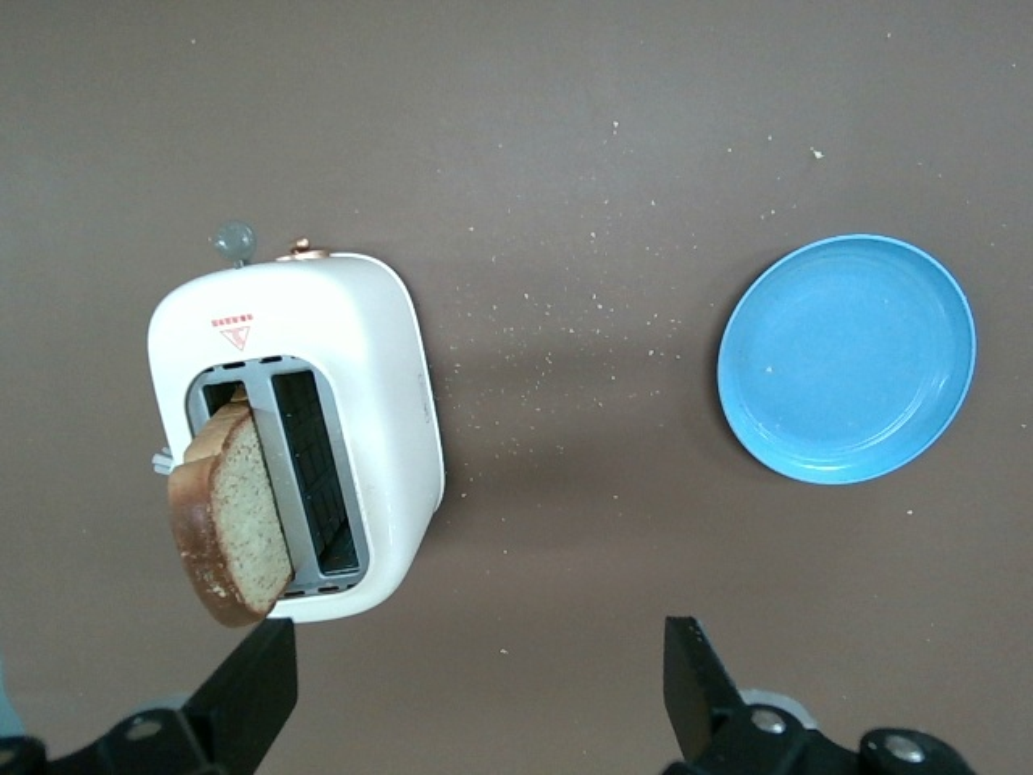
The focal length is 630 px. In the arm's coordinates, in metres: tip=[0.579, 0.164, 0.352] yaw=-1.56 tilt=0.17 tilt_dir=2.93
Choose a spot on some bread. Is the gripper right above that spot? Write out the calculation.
Bread: pixel (228, 532)
Where the gripper would land: (524, 358)
Offset right in the image ≈ -0.141 m
Offset up in the image ≈ -0.040 m
Image right, in the arm's axes = (cos(yaw), sin(yaw)) = (cos(-1.56), sin(-1.56)) = (0.011, -1.000)
Image up, in the arm's axes = (-sin(yaw), cos(yaw)) = (1.000, 0.011)
Move = offset right × image right + offset up × image up = -0.141 × (0.011, -1.000) + (-0.040) × (1.000, 0.011) = (-0.042, 0.141) m
New position = tip + move = (0.579, 0.164) + (-0.042, 0.141) = (0.537, 0.305) m
Length of the move = √((-0.042)² + 0.141²) = 0.147 m
Lined up (within 0.02 m)? 0.147 ≥ 0.02, so no
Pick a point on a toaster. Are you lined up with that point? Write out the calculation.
Toaster: pixel (313, 330)
Where the gripper would land: (524, 358)
Offset right in the image ≈ -0.109 m
Offset up in the image ≈ 0.051 m
Image right, in the arm's axes = (cos(yaw), sin(yaw)) = (cos(-1.56), sin(-1.56)) = (0.011, -1.000)
Image up, in the arm's axes = (-sin(yaw), cos(yaw)) = (1.000, 0.011)
Move = offset right × image right + offset up × image up = -0.109 × (0.011, -1.000) + 0.051 × (1.000, 0.011) = (0.050, 0.110) m
New position = tip + move = (0.579, 0.164) + (0.050, 0.110) = (0.629, 0.274) m
Length of the move = √(0.050² + 0.110²) = 0.121 m
Lined up (within 0.02 m)? 0.121 ≥ 0.02, so no
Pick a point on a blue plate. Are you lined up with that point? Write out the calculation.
Blue plate: pixel (848, 356)
Where the gripper would land: (524, 358)
Offset right in the image ≈ 0.259 m
Offset up in the image ≈ -0.002 m
Image right, in the arm's axes = (cos(yaw), sin(yaw)) = (cos(-1.56), sin(-1.56)) = (0.011, -1.000)
Image up, in the arm's axes = (-sin(yaw), cos(yaw)) = (1.000, 0.011)
Move = offset right × image right + offset up × image up = 0.259 × (0.011, -1.000) + (-0.002) × (1.000, 0.011) = (0.001, -0.259) m
New position = tip + move = (0.579, 0.164) + (0.001, -0.259) = (0.580, -0.095) m
Length of the move = √(0.001² + (-0.259)²) = 0.259 m
Lined up (within 0.02 m)? 0.259 ≥ 0.02, so no
